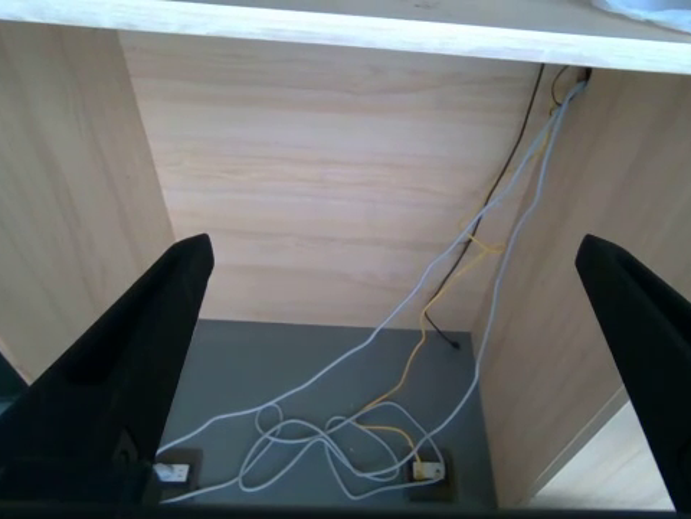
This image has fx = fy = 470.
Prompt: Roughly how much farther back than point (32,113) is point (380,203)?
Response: Just about 40.6cm.

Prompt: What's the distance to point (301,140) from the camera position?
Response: It's 88.8cm away.

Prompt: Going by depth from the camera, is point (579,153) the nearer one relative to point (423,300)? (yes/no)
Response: Yes

